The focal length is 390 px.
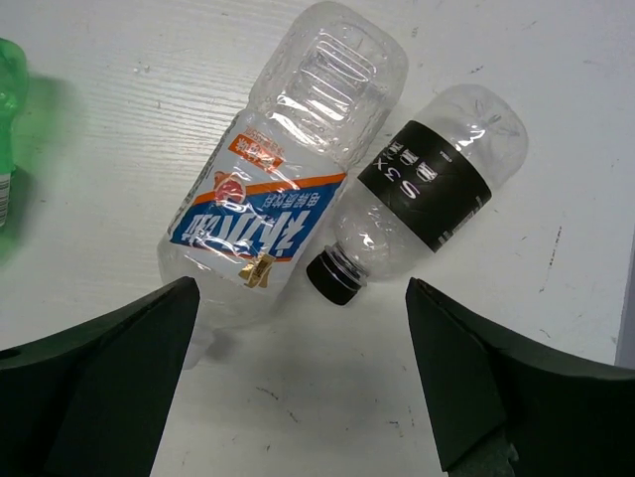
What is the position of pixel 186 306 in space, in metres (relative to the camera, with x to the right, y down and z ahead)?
(-0.047, 0.022, 0.138)

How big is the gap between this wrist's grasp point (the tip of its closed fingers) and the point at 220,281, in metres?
0.047

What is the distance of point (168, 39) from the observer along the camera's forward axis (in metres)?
0.233

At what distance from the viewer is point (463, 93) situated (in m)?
0.203

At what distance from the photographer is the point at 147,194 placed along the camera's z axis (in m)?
0.237

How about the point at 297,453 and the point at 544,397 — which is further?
the point at 297,453

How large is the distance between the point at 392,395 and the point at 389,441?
31 millimetres

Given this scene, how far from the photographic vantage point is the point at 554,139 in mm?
250

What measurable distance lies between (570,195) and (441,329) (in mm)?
201

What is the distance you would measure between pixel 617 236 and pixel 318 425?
0.234m

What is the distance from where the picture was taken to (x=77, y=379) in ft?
0.251

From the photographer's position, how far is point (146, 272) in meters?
0.239

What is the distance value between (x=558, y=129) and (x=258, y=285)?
8.57 inches

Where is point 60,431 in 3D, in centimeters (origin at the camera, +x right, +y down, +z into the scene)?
(-4.8, 3.5, 7.1)

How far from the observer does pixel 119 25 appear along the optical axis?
23.1cm

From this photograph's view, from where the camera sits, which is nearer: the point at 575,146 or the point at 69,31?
the point at 69,31

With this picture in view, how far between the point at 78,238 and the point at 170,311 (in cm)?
15.2

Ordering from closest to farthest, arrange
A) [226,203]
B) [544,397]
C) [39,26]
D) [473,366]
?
[544,397] < [473,366] < [226,203] < [39,26]

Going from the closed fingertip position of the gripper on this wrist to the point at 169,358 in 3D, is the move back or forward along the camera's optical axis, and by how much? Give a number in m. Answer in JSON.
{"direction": "back", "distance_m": 0.027}

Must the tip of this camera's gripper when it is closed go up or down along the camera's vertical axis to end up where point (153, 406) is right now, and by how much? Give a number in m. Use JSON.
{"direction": "down", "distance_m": 0.031}

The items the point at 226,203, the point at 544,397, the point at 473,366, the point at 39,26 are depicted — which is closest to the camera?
the point at 544,397

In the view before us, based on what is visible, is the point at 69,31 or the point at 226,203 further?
the point at 69,31

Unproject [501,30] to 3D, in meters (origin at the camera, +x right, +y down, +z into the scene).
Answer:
(0.117, -0.137, 0.245)

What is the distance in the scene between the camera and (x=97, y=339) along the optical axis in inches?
3.39

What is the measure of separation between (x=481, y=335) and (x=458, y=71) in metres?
0.209

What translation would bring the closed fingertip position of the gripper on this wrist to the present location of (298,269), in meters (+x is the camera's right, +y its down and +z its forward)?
(-0.006, -0.001, 0.095)

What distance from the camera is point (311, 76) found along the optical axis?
0.179m
